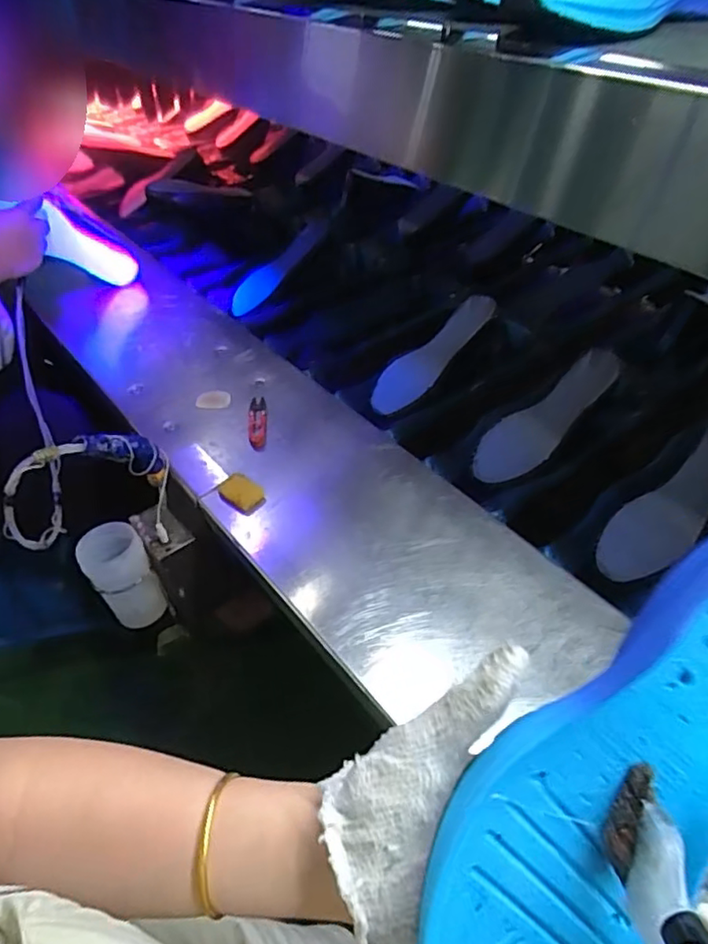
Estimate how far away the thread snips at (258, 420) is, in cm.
79.3
